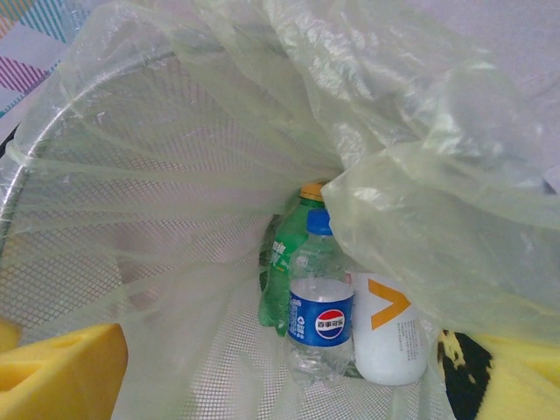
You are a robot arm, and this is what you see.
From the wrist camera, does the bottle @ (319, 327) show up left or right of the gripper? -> Right.
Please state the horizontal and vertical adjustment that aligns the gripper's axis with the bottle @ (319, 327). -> 3.4 centimetres right, then 13.6 centimetres down.
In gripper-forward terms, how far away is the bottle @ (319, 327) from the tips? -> ~14.1 centimetres.
